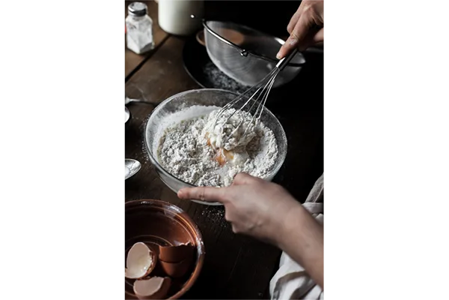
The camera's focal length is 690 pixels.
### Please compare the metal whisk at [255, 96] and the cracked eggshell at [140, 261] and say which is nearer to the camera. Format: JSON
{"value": "cracked eggshell"}

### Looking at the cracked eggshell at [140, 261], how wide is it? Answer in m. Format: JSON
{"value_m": 0.05}

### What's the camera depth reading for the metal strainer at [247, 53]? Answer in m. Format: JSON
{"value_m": 1.17}

